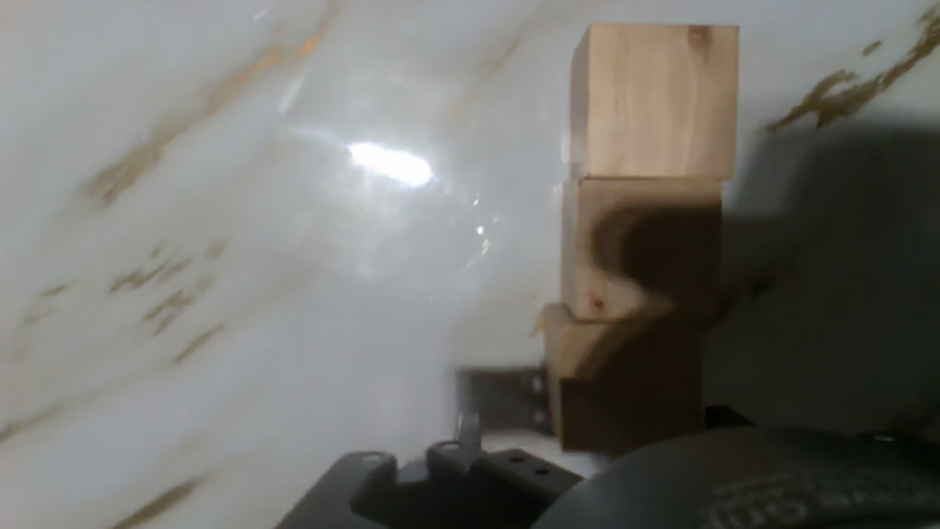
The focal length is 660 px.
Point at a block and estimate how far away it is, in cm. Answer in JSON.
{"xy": [641, 225], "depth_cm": 22.2}
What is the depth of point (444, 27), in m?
0.262
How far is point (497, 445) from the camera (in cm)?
28.4
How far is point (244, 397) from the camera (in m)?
0.283
